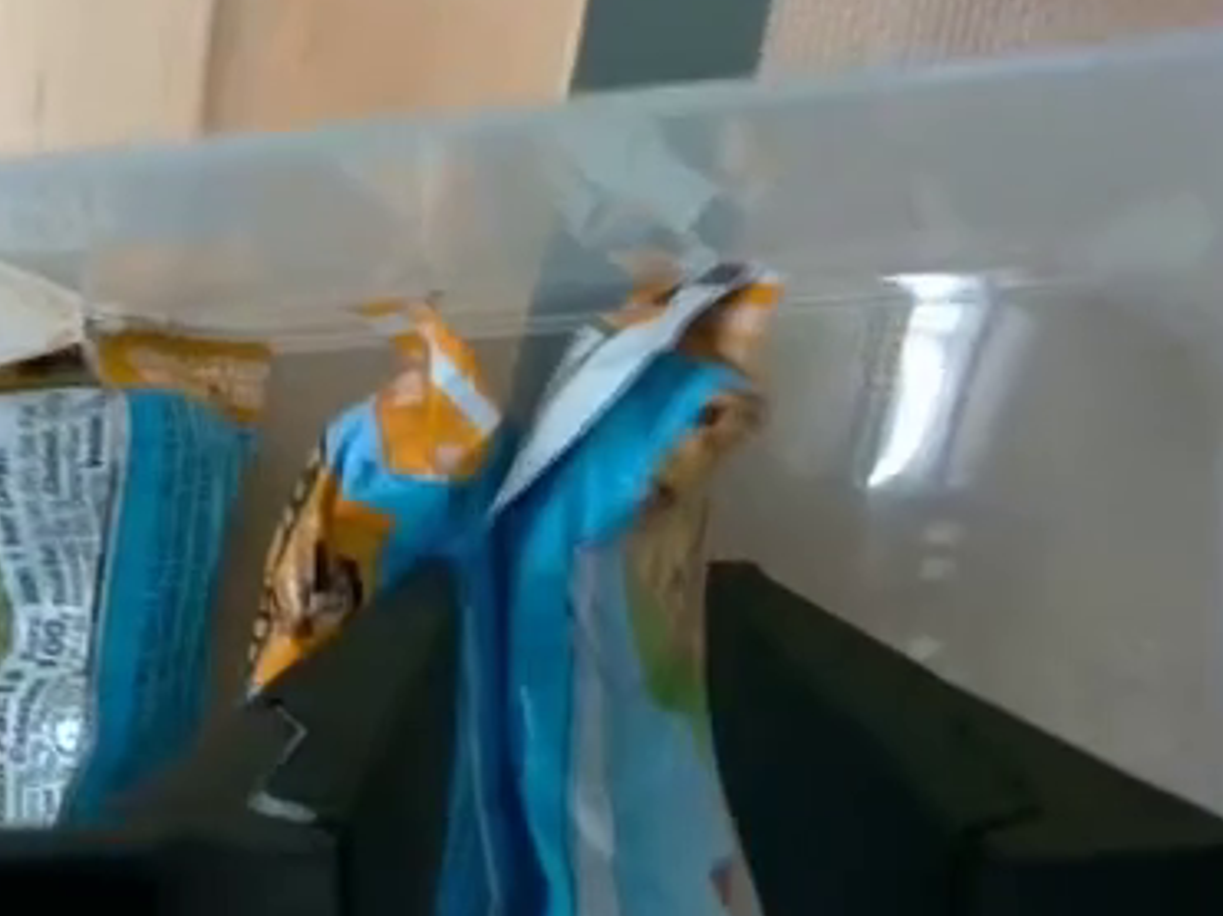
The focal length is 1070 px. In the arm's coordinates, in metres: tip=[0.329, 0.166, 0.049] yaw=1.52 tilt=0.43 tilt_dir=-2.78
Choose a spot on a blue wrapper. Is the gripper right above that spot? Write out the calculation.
Blue wrapper: pixel (555, 677)
Going straight down, the gripper lands at: (582, 604)
Offset right in the image: about -0.002 m
Offset up in the image: about -0.007 m
Image right, in the arm's axes = (cos(yaw), sin(yaw)) = (cos(1.52), sin(1.52)) = (0.051, 0.999)
Image up, in the arm's axes = (-sin(yaw), cos(yaw)) = (-0.999, 0.051)
Move = offset right * image right + offset up * image up = -0.002 * (0.051, 0.999) + (-0.007) * (-0.999, 0.051) = (0.007, -0.002) m
New position = tip + move = (0.329, 0.166) + (0.007, -0.002) = (0.336, 0.164) m
Length of the move = sqrt(0.007^2 + (-0.002)^2) = 0.007 m
Lined up (within 0.02 m)? 0.007 < 0.02, so yes
